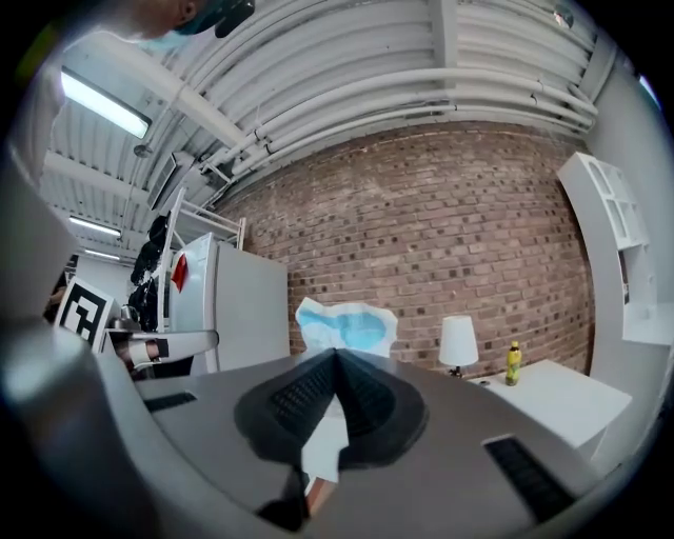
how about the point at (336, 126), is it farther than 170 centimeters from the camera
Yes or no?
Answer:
no
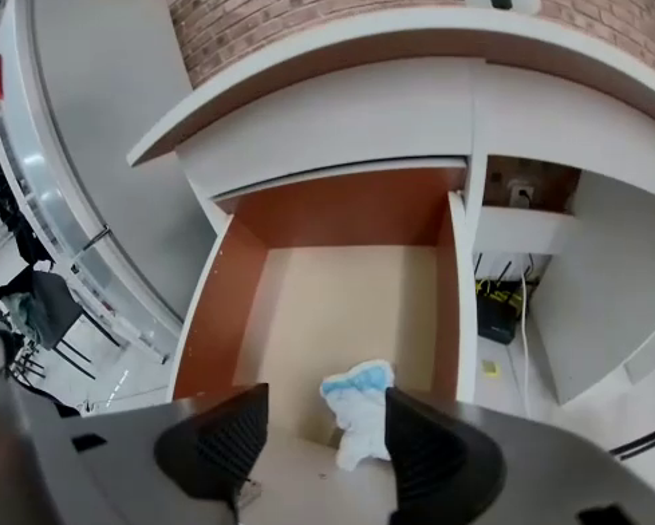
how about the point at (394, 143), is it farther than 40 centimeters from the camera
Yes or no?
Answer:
no
